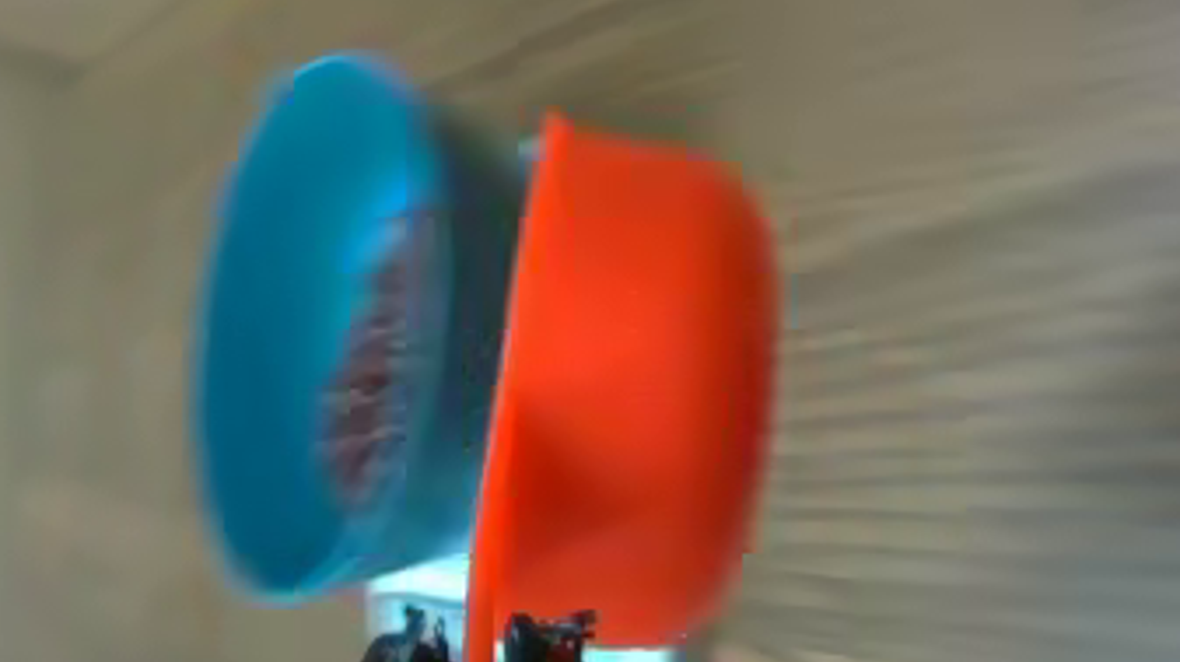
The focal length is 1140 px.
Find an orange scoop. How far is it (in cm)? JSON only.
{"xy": [639, 341], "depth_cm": 11.4}
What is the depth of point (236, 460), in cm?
40.3
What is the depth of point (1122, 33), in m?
0.257
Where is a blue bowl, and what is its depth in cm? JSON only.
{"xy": [358, 159], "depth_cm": 40.7}
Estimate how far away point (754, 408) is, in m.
0.120
